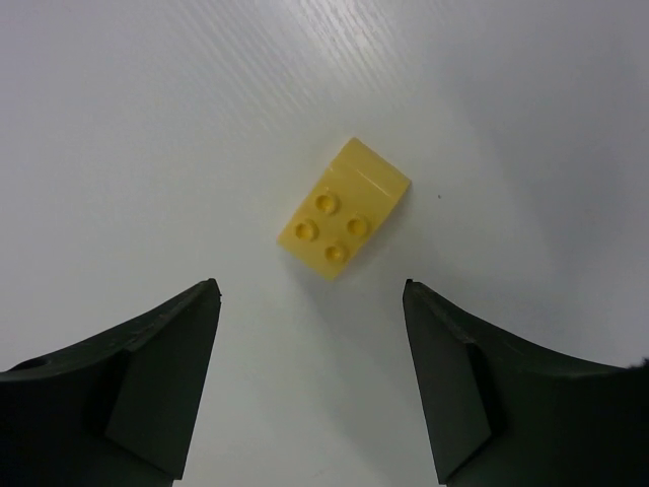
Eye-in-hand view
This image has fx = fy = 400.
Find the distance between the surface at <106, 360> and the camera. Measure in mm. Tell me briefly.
It's about 78 millimeters away.
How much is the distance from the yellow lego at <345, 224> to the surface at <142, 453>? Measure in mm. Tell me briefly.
That's roughly 105 millimeters.
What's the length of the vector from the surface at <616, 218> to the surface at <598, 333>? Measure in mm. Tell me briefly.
55 millimeters or so.
